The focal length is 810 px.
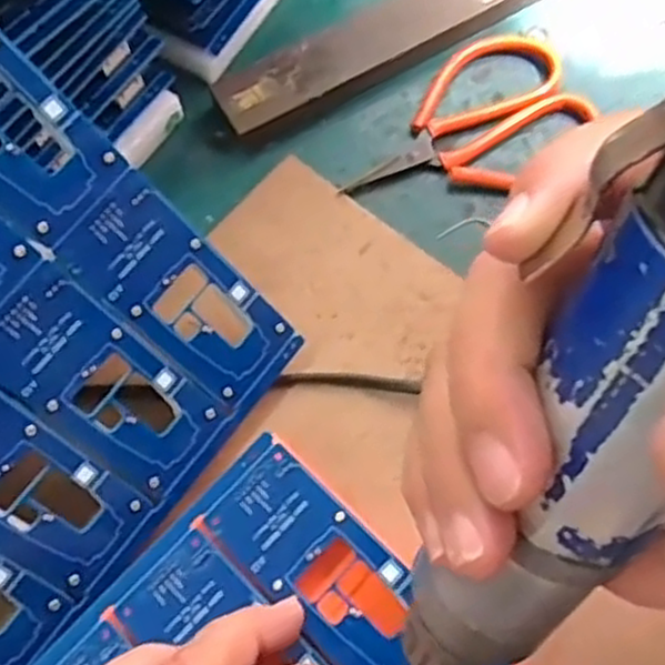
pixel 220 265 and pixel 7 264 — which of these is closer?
pixel 7 264

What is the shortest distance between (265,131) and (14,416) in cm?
16.6

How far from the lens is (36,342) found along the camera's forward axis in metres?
0.26

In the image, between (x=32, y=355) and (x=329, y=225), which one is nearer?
(x=32, y=355)

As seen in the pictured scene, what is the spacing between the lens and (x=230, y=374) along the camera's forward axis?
301mm

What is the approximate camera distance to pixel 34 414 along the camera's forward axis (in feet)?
0.87

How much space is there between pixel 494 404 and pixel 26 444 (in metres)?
0.17

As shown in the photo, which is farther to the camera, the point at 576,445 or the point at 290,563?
the point at 290,563

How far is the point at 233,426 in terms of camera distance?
30.5 centimetres

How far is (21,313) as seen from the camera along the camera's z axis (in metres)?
0.26

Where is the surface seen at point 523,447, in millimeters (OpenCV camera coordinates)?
(34, 21, 145)

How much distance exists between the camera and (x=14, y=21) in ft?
0.89

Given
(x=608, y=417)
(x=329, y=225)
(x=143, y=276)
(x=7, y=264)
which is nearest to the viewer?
(x=608, y=417)

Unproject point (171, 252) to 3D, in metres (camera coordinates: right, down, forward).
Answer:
(-0.056, -0.028, 0.279)

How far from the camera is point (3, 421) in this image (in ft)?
0.85

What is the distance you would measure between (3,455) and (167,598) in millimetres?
73

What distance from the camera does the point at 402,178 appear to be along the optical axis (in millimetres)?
354

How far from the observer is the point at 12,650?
0.907 ft

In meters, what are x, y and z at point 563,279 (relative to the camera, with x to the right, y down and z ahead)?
(0.042, -0.010, 0.147)

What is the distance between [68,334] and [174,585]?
93 mm

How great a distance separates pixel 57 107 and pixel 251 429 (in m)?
0.14

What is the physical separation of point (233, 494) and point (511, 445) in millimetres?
165

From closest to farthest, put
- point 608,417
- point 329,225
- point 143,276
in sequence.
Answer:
point 608,417 < point 143,276 < point 329,225
